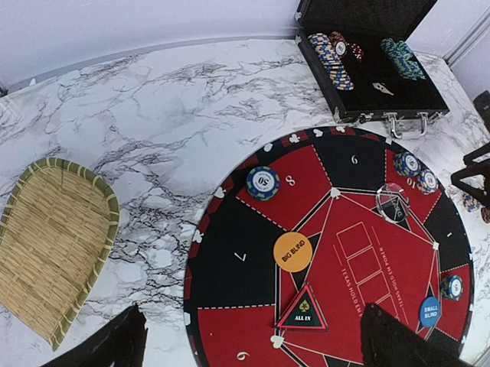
Coming at the orange disc located at column 292, row 251 from the side opposite the blue disc located at column 430, row 311: is that the left or right in the camera image?
left
To shift a digital zoom from framing the blue disc located at column 430, row 311 to framing the orange disc located at column 292, row 251, which horizontal direction must the view pan in the image, left or right?
left
To drag a selection box from the center of the blue disc located at column 430, row 311 to the center of the orange disc located at column 292, row 251 in top-origin pixel coordinates, would the y displacement be negative or positive?
negative
